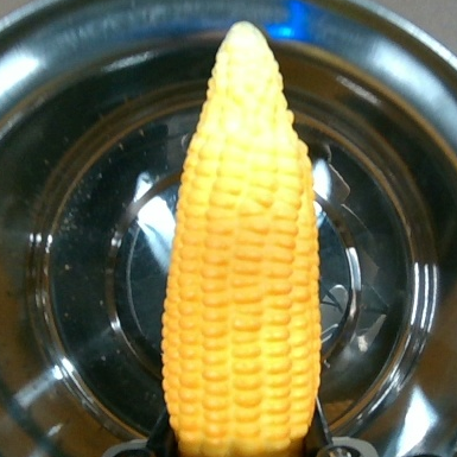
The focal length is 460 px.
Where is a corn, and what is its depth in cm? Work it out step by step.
Position in the image: (242, 311)
Opposite edges: (169, 277), (317, 277)
Span in the image = 317 - 169 = 148 px
Physical span ≈ 4.2 cm
Distance from the camera = focal length * physical span / span in the image = 460 * 4.2 / 148 = 13.1 cm
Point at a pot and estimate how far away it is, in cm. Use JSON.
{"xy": [39, 148], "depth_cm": 19.8}
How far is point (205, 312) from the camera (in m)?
0.125
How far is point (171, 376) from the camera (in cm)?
13.0
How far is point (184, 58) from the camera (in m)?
0.186
